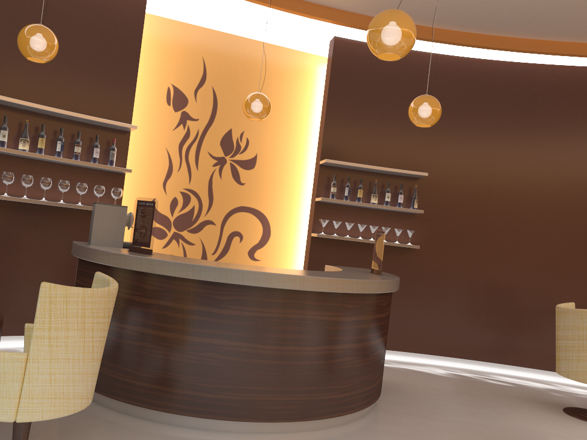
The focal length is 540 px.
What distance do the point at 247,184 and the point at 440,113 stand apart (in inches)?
112

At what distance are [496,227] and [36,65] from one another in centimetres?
538

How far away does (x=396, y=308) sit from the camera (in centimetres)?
655

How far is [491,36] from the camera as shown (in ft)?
21.0

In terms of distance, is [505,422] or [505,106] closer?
[505,422]

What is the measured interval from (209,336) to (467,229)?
411cm

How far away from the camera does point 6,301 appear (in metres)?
5.00

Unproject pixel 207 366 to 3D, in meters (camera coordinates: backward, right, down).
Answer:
(-3.54, -0.57, 0.97)

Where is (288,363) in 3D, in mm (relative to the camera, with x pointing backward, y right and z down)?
(-3641, -37, 977)

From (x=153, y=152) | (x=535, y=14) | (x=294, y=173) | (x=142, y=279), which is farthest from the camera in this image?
(x=294, y=173)

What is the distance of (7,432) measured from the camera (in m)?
3.16

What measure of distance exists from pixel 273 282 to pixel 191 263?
1.85 ft

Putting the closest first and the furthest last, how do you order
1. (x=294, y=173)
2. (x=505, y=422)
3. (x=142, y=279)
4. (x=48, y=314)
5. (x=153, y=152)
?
(x=48, y=314), (x=142, y=279), (x=505, y=422), (x=153, y=152), (x=294, y=173)

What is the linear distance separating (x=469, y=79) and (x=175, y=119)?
365cm

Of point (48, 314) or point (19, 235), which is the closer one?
point (48, 314)

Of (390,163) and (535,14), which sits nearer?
(535,14)

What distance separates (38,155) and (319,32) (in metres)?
3.60

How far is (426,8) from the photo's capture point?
5.88 m

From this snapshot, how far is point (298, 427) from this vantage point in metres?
3.73

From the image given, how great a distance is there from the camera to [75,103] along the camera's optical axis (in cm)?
530

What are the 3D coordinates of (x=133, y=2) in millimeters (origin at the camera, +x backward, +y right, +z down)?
(-5573, -1667, -2274)

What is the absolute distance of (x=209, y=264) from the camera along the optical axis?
3.58m

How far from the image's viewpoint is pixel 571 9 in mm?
5539
